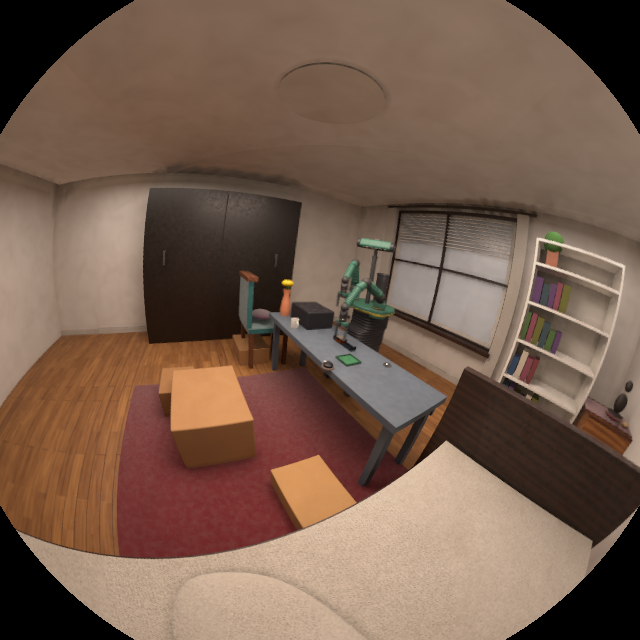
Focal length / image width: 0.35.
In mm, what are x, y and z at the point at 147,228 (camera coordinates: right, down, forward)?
(-2282, -1210, 2153)

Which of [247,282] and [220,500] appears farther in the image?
[247,282]

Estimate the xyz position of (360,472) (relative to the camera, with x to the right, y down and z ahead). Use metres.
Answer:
(0.303, 1.140, 1.378)

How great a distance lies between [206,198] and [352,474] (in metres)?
3.478

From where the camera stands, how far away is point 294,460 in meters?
1.435

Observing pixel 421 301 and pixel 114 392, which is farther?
pixel 421 301

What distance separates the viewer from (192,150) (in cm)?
175.9

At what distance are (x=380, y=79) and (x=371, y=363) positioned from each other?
1.937 m

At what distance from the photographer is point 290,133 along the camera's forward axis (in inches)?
61.13

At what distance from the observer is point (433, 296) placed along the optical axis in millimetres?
3113

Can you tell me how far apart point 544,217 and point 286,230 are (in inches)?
143.36

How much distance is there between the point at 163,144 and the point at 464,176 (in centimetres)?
325.2

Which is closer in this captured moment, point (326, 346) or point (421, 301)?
point (326, 346)

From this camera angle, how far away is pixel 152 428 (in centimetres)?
134.1

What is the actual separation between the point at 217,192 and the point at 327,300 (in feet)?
9.893

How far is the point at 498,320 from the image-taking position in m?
2.233

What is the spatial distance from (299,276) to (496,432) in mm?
3906

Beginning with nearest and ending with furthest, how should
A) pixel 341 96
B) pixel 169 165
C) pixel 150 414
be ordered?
pixel 341 96 → pixel 150 414 → pixel 169 165

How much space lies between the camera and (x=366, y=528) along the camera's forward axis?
1.714 feet

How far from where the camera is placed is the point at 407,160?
5.744 feet

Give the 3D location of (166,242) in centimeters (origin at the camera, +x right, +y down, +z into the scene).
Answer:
(-205.4, -103.7, 236.6)

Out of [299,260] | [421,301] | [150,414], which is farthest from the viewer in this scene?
[299,260]

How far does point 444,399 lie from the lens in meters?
1.237
